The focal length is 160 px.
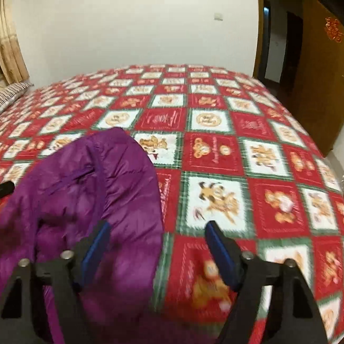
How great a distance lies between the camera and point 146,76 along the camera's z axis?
1.905 ft

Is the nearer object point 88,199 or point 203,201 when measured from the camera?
point 88,199

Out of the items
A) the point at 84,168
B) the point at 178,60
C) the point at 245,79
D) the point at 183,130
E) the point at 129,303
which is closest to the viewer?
the point at 129,303

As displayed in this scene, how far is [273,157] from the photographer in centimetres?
25.4

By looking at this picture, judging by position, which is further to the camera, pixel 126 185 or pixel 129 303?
pixel 126 185

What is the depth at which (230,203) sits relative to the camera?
0.644 feet

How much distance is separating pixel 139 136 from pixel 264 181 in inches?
8.85

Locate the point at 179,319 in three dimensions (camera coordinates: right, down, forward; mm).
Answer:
(12, 140, 107)

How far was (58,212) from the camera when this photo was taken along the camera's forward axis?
148mm

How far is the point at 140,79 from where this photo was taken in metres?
0.550

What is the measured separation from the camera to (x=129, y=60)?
1382mm

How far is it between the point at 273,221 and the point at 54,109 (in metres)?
0.654

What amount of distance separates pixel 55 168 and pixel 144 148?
146 mm

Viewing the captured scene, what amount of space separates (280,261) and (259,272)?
0.132m

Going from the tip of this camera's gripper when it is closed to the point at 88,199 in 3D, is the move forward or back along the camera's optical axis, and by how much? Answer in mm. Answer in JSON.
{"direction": "forward", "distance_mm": 32}

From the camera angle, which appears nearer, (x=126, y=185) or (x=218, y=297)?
(x=218, y=297)

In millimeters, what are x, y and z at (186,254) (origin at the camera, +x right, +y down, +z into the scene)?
(17, 86, 154)

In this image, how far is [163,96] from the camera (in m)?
0.413

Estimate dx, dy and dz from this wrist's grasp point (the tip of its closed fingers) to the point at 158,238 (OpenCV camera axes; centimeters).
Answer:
(0.0, 1.9, 1.8)

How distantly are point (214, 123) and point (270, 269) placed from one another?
29.5 cm

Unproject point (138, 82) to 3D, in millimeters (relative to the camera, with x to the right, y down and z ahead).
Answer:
(-115, -327, 520)

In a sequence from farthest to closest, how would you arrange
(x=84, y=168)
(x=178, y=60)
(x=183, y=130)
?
(x=178, y=60), (x=183, y=130), (x=84, y=168)

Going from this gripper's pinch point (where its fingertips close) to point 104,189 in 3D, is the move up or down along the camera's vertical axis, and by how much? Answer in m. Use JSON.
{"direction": "up", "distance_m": 0.024}

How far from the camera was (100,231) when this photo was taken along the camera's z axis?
0.090 m

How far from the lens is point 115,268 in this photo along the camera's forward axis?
0.383 feet

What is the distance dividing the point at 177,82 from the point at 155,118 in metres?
0.275

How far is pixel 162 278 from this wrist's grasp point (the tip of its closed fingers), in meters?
0.064
